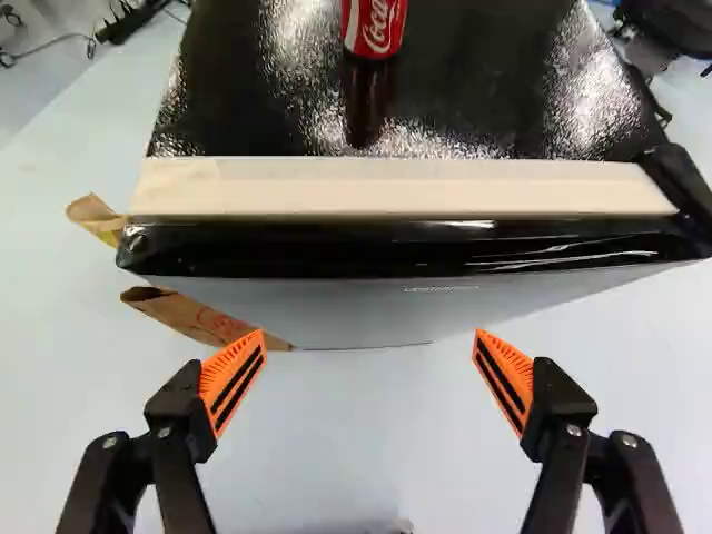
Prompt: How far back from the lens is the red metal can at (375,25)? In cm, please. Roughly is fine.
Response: 22 cm.

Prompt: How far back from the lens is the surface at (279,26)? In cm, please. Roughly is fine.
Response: 25 cm.

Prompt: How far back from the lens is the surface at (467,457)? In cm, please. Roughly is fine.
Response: 85 cm.

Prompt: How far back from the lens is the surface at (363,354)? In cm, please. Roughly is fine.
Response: 94 cm.

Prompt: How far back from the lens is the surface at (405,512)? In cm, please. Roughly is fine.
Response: 79 cm.

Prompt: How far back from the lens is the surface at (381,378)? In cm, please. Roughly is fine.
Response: 91 cm.

